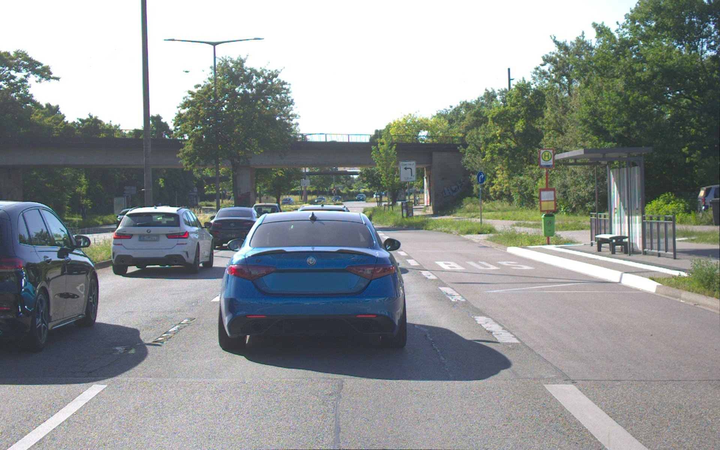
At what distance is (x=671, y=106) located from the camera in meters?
60.9

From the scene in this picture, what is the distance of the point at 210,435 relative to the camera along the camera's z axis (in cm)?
845

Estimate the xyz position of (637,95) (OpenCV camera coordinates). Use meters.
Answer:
(13.41, -5.97, 61.56)

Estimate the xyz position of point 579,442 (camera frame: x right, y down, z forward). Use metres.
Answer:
(1.46, 1.45, 8.45)

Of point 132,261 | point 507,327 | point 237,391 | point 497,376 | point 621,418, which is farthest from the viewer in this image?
point 132,261

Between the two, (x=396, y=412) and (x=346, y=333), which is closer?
(x=396, y=412)

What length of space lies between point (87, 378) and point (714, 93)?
54269 millimetres

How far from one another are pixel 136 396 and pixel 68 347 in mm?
3481

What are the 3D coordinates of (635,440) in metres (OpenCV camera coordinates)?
(1.81, 1.43, 8.40)

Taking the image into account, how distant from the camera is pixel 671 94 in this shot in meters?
60.7

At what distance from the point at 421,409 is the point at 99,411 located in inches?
94.1

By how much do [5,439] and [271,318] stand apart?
3681 mm

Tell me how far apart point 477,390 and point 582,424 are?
1676 millimetres

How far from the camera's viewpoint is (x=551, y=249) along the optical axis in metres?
37.1

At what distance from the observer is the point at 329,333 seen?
1176cm

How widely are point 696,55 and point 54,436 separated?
2270 inches

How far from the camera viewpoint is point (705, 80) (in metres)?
60.1

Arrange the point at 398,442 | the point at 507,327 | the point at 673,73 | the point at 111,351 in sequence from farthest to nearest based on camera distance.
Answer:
1. the point at 673,73
2. the point at 507,327
3. the point at 111,351
4. the point at 398,442

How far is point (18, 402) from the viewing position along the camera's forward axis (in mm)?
9855

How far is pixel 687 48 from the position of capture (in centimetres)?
6515

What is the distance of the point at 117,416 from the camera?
9304 mm

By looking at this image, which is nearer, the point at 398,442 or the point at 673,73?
the point at 398,442
